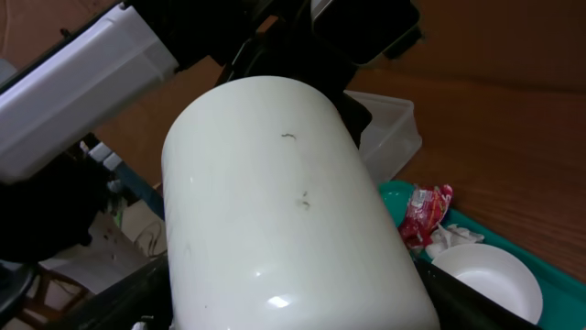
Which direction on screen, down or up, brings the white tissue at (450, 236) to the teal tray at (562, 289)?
Down.
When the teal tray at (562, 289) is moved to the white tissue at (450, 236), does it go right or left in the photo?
Left.
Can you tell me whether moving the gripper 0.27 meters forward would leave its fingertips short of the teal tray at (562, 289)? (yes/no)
No.
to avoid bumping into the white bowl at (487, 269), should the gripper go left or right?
Left.
